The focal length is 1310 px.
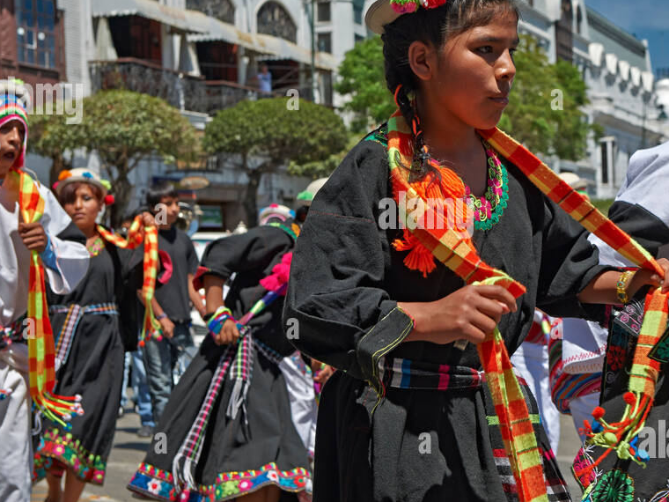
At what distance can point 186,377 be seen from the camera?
6.63 m

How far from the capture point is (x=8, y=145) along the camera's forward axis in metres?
5.55

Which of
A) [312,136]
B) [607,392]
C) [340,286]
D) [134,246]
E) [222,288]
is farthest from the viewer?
[312,136]

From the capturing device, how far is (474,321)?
8.27 ft

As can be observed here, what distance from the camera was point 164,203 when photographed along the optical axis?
11175 millimetres

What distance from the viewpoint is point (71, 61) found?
35.6 m

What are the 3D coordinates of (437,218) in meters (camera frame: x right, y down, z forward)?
(0.22, -0.07, 2.79)

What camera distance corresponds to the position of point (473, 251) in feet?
8.77

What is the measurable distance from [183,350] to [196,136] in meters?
24.2

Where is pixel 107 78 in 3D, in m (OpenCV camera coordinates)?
(-6.13, -4.67, 36.19)

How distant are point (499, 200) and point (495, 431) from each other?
1.77 ft

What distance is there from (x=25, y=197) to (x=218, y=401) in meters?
1.46

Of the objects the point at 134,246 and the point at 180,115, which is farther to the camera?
the point at 180,115

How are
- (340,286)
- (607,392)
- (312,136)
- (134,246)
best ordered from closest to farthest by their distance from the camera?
(340,286) < (607,392) < (134,246) < (312,136)

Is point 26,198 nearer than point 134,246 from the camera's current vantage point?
Yes

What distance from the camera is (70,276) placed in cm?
582

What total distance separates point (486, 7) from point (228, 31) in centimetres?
3936

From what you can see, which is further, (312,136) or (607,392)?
(312,136)

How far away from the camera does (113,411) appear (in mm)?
7935

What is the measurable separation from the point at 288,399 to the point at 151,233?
4860mm

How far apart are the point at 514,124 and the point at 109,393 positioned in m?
29.6

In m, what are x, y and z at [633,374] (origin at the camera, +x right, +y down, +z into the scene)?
(0.70, 0.29, 3.05)

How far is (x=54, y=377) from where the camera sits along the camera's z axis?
561cm
